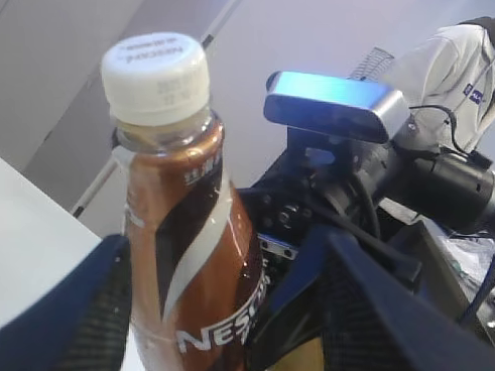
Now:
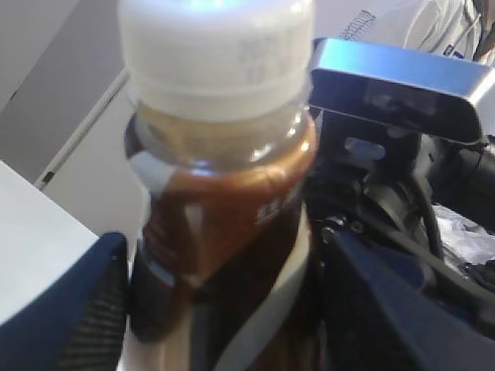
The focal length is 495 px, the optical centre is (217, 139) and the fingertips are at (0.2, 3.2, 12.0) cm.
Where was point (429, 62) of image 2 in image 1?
[347, 84]
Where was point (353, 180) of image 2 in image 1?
[302, 177]
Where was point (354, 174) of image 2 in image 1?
[304, 173]
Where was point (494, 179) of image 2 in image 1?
[447, 183]
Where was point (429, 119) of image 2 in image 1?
[351, 127]
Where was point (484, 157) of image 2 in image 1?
[437, 165]
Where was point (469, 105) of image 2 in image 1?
[374, 115]
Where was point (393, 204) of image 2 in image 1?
[338, 196]
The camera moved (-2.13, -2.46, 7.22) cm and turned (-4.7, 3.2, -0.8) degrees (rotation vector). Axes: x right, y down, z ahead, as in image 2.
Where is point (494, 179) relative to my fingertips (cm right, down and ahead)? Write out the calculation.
Same point in image 1: (447, 183)
Lens distortion: small
Without the rotation = (447, 183) rotated by (4.7, -3.2, 0.8) degrees = (413, 145)
Shift in x = 413 - 494 = -81 px
Pixels from centre = 413 - 217 = 196 px
Depth = (focal length · move right - pixels from centre · move ahead) / shift = (495 · (-2.13) - 196 · 7.22) / (-81) = (-1054.35 - 1415.12) / (-81) = -2469.47 / (-81) = 30.5 cm
Right of the camera ≈ 16.9 cm
Down from the camera ≈ 2.5 cm
From the fingertips = (right, down, depth) - fingertips = (16.9, 2.5, 30.5) - (0.2, 3.2, 12.0) = (16.7, -0.7, 18.5) cm
Between the fingers? no
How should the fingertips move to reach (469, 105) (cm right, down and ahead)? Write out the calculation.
Same point in image 1: (374, 115)
Lens distortion: small
Without the rotation = (374, 115) rotated by (4.7, -3.2, 0.8) degrees = (346, 77)
Shift in x = 346 - 469 = -123 px
Pixels from centre = 346 - 217 = 129 px
Depth = (focal length · move right - pixels from centre · move ahead) / shift = (495 · (-2.13) - 129 · 7.22) / (-123) = (-1054.35 - 931.38) / (-123) = -1985.73 / (-123) = 16.1 cm
Right of the camera = (x - centre x) · depth / focal length = (469 - 217) · 16.1 / 495 = 8.2 cm
Down from the camera = (y - centre y) · depth / focal length = (105 - 139) · 16.1 / 495 = -1.1 cm
From the fingertips = (right, down, depth) - fingertips = (8.2, -1.1, 16.1) - (0.2, 3.2, 12.0) = (8.0, -4.3, 4.1) cm
Between the fingers? no
